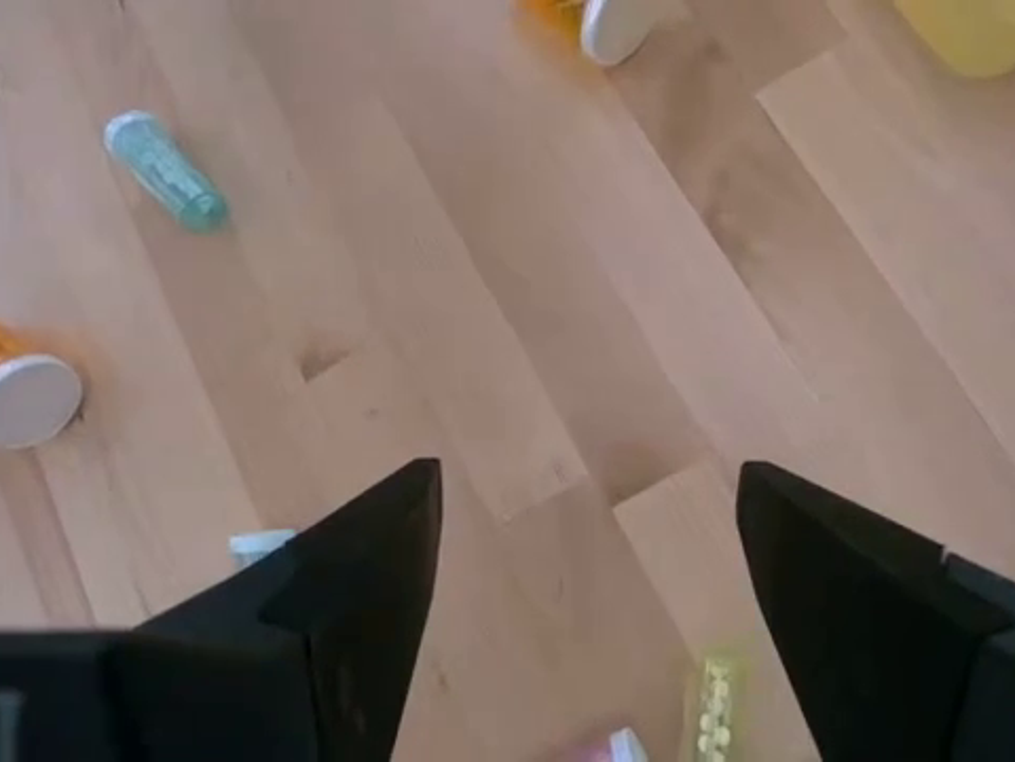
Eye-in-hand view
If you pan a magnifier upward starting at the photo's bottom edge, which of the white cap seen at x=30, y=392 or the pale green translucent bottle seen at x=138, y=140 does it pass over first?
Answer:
The white cap.
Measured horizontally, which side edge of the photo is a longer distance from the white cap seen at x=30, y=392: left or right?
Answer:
Right.
